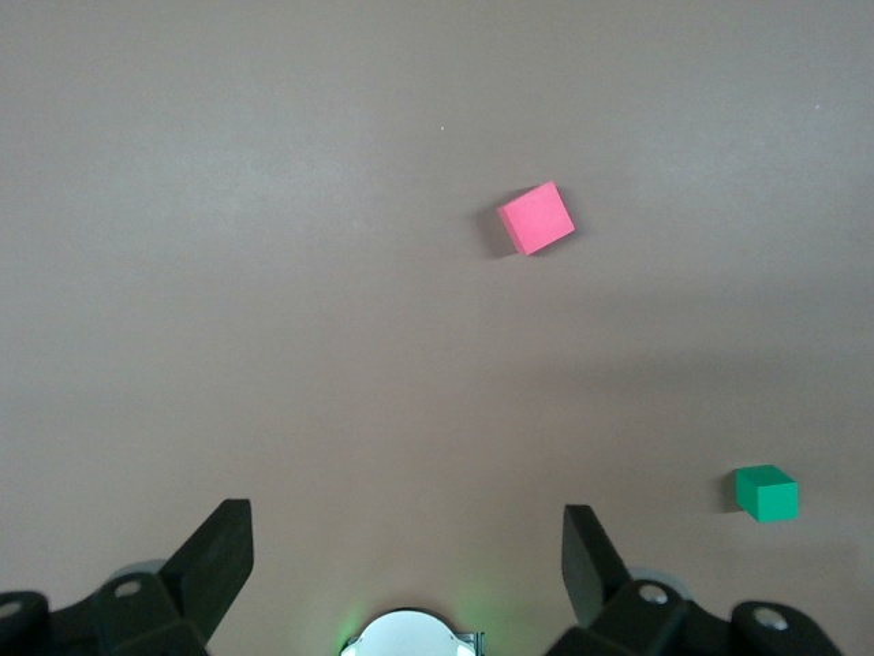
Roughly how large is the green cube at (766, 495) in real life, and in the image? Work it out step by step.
Real size ≈ 7.1 cm
Endpoints: (765, 465), (768, 521)
Size in pixels = sqrt((768 - 765)^2 + (521 - 465)^2) = 56 px
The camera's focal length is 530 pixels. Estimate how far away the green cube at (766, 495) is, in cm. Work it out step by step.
Depth = focal length * real size / size in pixels = 530 * 7.1 / 56 = 67.2 cm
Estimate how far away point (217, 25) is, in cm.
58.4
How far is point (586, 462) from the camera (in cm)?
69.1
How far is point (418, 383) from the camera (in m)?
0.669
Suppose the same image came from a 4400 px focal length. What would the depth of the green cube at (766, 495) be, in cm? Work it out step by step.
Depth = focal length * real size / size in pixels = 4400 * 7.1 / 56 = 557.9 cm
